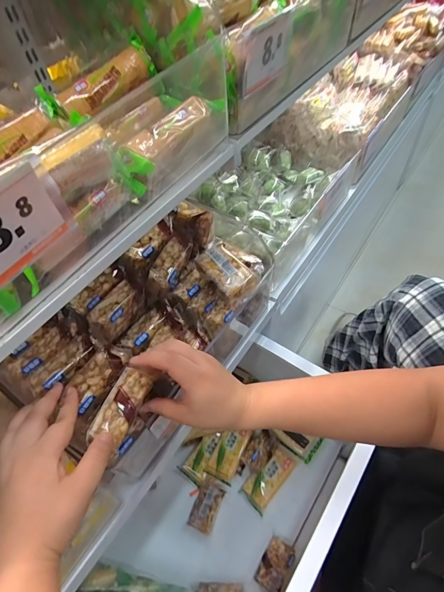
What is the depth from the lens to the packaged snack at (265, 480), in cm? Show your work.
Opposite edges: (289, 452), (251, 505)
Physical size across the line of sight ≈ 13.1 cm
Apparent size = √((289 − 251)² + (505 − 452)²) = 65 px
Focal length ≈ 340 px
Depth = focal length × physical size / apparent size = 340 × 13.1 / 65 = 68.5 cm
